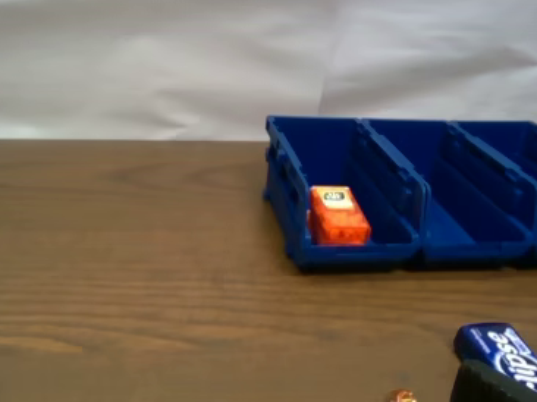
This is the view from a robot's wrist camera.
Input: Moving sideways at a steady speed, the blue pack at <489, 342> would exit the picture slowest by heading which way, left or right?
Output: Left.
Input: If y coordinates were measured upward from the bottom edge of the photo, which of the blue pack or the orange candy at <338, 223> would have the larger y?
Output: The orange candy.
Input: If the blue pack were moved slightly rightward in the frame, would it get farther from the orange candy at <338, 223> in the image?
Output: Yes.
